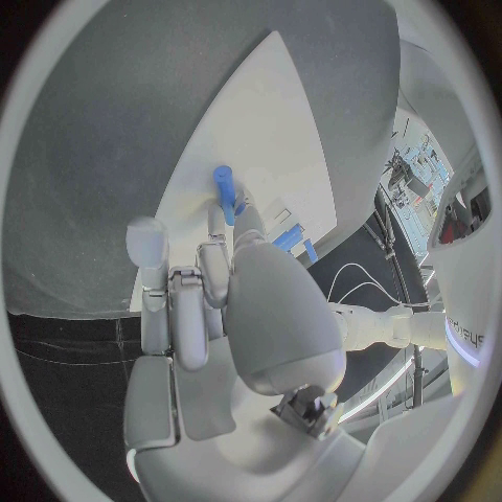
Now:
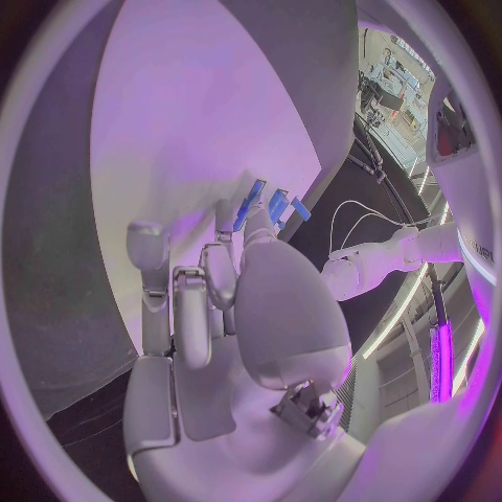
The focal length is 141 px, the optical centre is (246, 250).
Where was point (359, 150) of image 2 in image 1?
[375, 222]
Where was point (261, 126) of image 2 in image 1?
[300, 171]
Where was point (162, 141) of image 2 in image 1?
[241, 151]
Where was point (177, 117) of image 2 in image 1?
[254, 142]
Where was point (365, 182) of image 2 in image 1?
[374, 253]
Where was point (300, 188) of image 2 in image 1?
[315, 234]
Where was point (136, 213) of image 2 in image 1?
[203, 185]
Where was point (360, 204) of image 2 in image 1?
[364, 271]
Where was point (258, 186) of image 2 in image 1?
[284, 214]
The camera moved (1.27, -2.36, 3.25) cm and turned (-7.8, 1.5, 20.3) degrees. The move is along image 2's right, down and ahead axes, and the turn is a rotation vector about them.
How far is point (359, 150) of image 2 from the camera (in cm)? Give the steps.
Same point in image 1: (375, 222)
Lens distortion: too large to triangulate
Depth by eye ≈ 53.8 cm
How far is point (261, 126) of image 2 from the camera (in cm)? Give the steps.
Same point in image 1: (300, 171)
Lens distortion: too large to triangulate
Depth by eye ≈ 9.5 cm
